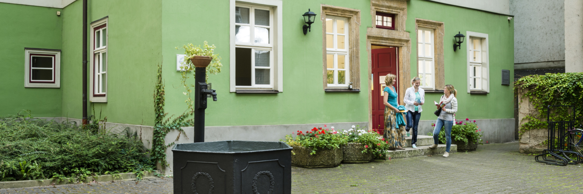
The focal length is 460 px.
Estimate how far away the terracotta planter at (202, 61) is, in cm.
489.8
